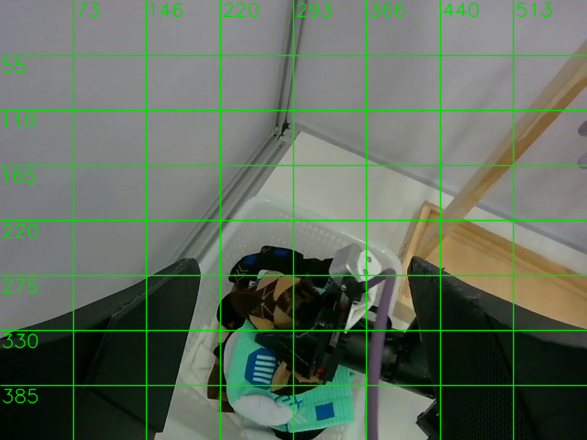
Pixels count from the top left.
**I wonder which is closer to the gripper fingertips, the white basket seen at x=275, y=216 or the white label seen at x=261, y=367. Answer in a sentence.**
Closest is the white label.

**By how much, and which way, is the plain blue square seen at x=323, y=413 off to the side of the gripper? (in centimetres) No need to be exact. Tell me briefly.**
3 centimetres to the right.

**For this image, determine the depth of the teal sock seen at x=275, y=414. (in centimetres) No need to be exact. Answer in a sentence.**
It's about 41 centimetres away.

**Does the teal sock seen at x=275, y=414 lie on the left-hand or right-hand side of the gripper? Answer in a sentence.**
I'm going with left.

